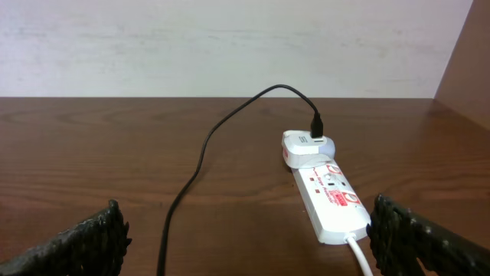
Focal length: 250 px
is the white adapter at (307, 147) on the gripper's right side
Yes.
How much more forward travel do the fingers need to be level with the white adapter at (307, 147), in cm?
About 22.7 centimeters.
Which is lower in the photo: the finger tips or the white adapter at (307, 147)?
The finger tips.
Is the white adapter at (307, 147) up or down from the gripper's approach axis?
Down.
